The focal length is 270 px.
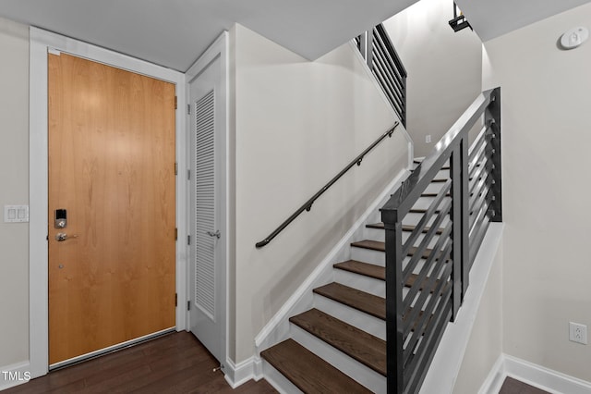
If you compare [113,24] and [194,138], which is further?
[194,138]

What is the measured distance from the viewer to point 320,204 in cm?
241

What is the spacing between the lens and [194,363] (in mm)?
2049

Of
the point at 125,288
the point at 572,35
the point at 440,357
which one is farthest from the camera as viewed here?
the point at 125,288

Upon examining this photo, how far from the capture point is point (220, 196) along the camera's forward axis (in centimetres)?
205

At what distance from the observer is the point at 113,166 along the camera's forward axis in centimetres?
220

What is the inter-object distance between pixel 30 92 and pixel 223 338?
2.16 meters

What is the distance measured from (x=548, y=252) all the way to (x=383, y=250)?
1.06 meters

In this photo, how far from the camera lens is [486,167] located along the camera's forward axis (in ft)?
6.61

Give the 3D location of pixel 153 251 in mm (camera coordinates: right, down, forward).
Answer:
(-1243, 474, 2393)

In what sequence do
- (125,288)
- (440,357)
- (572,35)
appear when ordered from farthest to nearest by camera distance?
(125,288)
(572,35)
(440,357)

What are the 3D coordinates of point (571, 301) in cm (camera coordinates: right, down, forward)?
(176, 67, 174)

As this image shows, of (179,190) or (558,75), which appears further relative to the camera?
(179,190)

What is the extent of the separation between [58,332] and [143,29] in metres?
2.23

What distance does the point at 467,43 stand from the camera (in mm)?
3516

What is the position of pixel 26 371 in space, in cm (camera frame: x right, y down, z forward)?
(-180, 116, 183)

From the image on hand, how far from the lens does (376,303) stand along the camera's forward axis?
186 centimetres

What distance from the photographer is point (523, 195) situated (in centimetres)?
194

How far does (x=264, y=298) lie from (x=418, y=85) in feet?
12.5

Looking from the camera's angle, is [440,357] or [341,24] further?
[341,24]

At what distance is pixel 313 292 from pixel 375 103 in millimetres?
2117

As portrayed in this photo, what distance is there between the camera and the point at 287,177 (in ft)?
7.06

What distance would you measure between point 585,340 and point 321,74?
2630 mm
